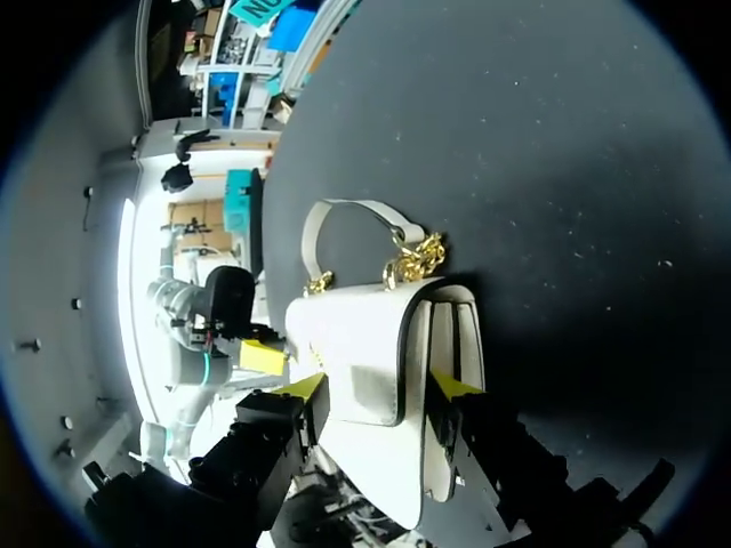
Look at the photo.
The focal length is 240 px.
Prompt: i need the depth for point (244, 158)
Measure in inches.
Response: 108.5 inches

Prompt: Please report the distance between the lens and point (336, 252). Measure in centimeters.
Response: 23.9 centimeters

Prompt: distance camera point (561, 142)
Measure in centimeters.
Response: 6.4 centimeters

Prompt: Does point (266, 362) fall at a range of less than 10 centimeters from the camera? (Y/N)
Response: N

